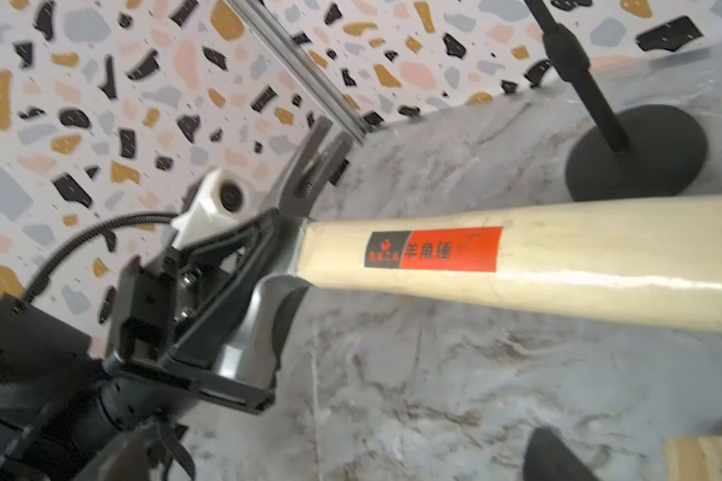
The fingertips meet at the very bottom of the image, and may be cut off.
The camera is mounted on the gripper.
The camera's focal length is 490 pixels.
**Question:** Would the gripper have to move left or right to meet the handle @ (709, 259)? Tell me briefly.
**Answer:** right

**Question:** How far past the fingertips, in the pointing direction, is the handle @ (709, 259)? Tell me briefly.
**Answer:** 3.0cm.

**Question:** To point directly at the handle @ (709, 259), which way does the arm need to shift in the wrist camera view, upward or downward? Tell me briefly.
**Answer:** Needs to go up.

